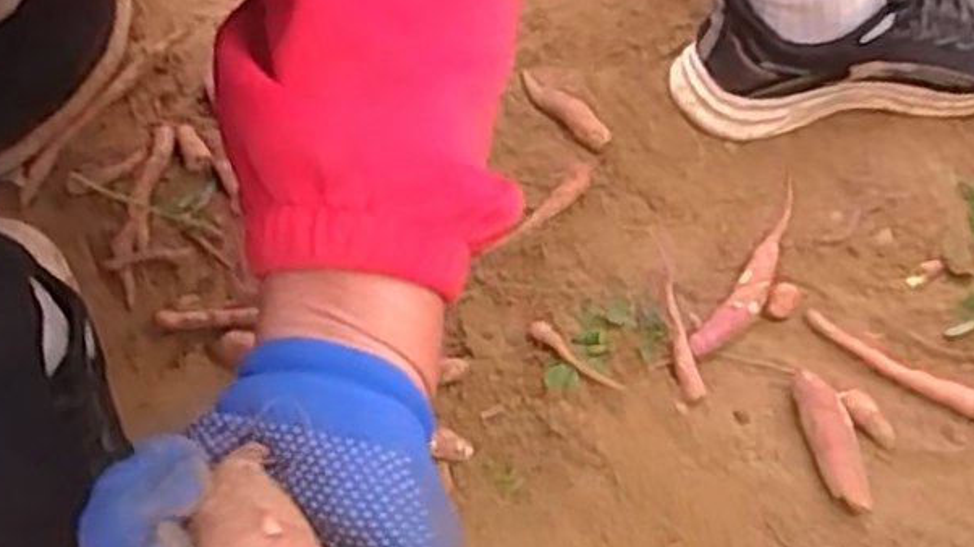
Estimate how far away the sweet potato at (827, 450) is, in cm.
58.8
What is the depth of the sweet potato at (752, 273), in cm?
64.6
